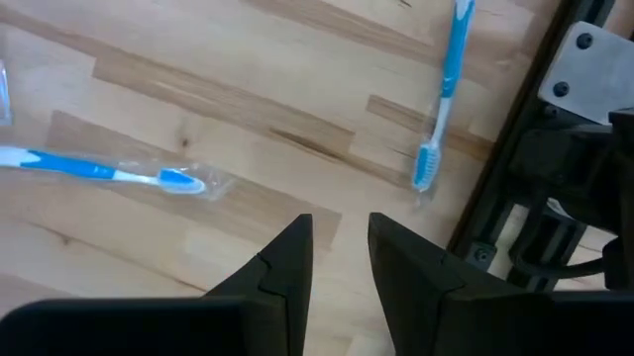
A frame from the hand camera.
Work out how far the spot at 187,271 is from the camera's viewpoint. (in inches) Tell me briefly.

About 10 inches.

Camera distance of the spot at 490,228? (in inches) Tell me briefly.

Around 9 inches.

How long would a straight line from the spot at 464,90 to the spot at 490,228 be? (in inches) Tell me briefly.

About 4 inches.

